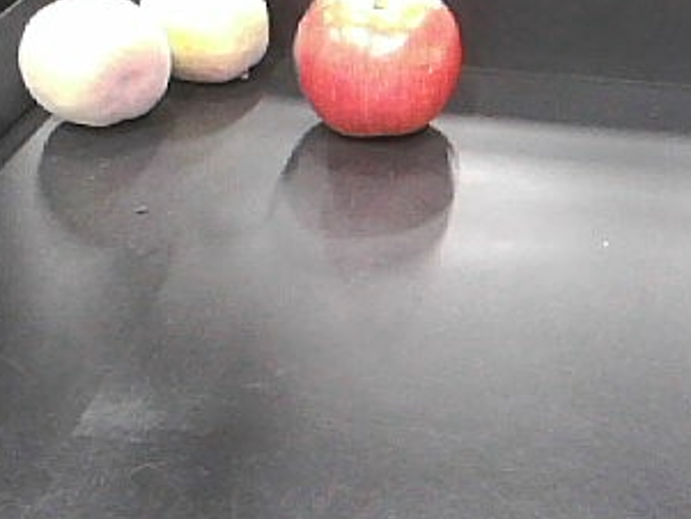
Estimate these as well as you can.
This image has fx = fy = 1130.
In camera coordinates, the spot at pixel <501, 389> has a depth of 50 cm.
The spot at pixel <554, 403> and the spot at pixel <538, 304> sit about 8 cm from each other.
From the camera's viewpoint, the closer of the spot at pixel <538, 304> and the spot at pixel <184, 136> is the spot at pixel <538, 304>.
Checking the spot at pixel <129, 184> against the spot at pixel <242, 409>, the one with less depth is the spot at pixel <242, 409>.
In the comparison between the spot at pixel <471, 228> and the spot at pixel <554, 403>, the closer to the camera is the spot at pixel <554, 403>.
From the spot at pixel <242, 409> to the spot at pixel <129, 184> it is 22 cm.
